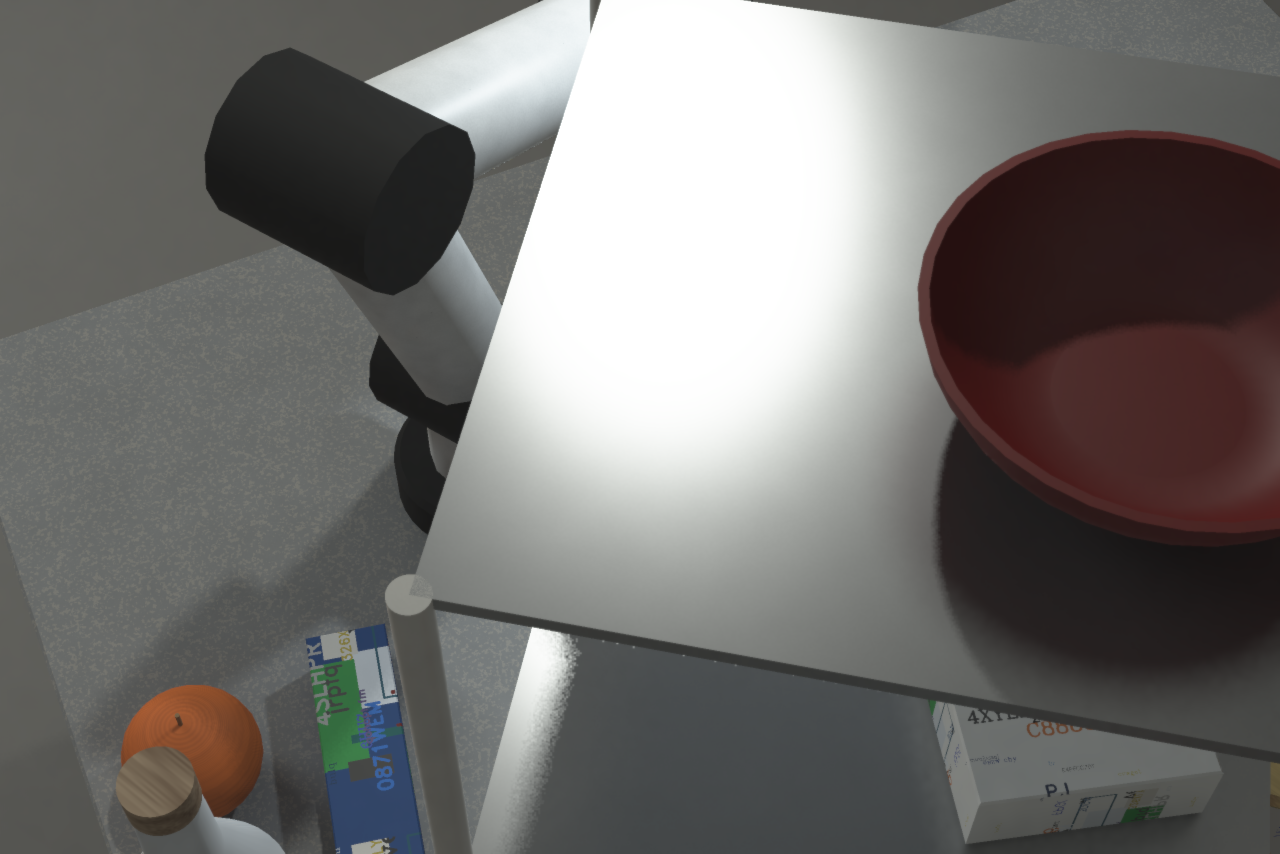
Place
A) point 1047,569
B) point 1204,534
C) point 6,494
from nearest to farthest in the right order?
point 1204,534, point 1047,569, point 6,494

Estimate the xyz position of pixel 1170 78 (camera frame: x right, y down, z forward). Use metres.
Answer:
(0.165, -0.109, 0.593)

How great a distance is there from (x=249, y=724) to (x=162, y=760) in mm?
291

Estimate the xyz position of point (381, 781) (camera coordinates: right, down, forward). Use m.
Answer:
(-0.139, 0.191, 1.025)

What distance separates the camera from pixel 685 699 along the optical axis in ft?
2.204

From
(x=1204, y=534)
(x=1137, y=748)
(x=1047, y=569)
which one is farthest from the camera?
(x=1137, y=748)

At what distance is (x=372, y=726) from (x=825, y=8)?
1708 mm

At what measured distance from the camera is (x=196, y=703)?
40.03 inches

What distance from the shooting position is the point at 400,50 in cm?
248.7

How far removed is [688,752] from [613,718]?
1.15 inches

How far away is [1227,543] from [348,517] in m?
0.783

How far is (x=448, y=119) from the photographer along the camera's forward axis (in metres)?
0.882

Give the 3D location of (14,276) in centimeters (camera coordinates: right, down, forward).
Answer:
(-74.0, -17.8, 225.1)

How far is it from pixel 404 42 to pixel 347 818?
5.423 feet

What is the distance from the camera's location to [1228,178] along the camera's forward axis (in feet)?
1.721

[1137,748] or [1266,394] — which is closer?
[1266,394]

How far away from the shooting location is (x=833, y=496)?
498mm

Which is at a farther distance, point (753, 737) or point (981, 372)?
point (753, 737)

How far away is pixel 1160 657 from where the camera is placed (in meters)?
0.470

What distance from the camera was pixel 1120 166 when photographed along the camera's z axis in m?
0.528

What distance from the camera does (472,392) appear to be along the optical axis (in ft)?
3.435

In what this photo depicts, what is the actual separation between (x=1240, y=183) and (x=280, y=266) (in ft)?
2.852

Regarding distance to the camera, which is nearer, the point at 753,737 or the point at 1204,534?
the point at 1204,534
